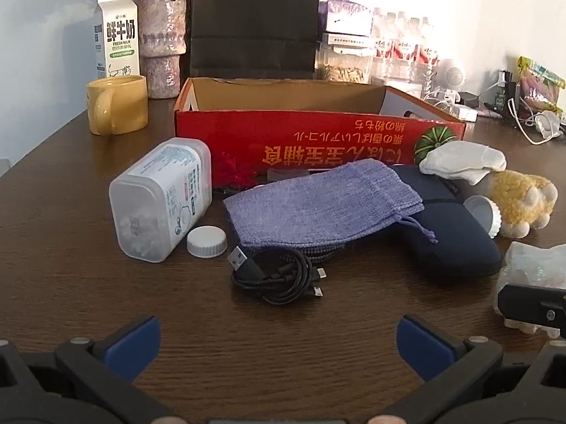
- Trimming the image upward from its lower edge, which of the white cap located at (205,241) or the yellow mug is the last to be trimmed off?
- The yellow mug
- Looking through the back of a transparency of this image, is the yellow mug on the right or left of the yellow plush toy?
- Right
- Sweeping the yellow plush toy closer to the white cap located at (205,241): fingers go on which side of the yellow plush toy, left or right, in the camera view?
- Right
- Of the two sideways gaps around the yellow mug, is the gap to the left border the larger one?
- No
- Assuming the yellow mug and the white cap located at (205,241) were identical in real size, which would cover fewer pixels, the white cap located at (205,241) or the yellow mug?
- The yellow mug
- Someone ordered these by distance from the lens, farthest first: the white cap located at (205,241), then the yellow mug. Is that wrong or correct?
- Wrong
